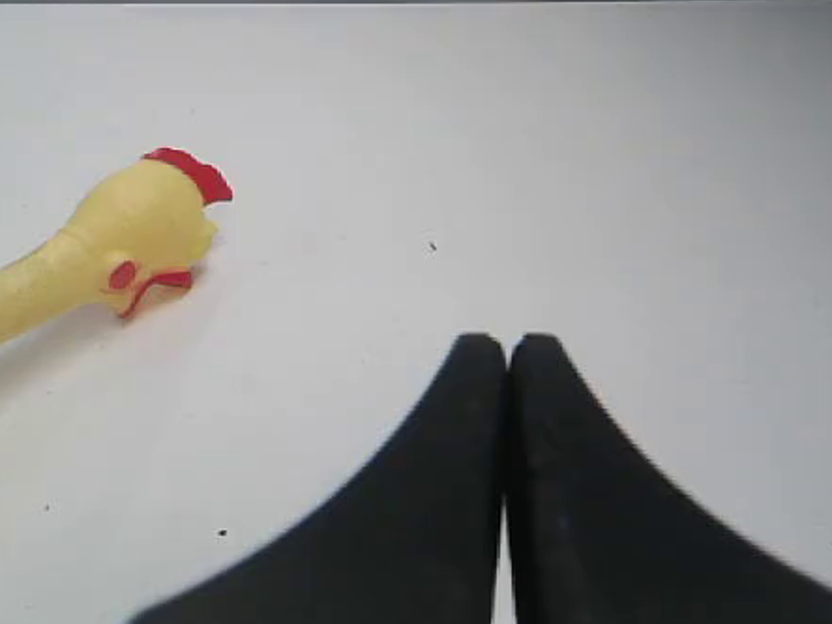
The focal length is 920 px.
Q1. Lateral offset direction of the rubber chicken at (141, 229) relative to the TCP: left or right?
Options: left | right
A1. left

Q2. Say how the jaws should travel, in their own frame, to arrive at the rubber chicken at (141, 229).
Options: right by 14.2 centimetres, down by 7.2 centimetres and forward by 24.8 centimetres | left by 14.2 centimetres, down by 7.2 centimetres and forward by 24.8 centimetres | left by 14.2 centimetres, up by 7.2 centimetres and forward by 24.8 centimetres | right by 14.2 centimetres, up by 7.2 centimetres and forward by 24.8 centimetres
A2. left by 14.2 centimetres, down by 7.2 centimetres and forward by 24.8 centimetres

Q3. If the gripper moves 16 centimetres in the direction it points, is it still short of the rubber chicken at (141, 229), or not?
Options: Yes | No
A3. Yes

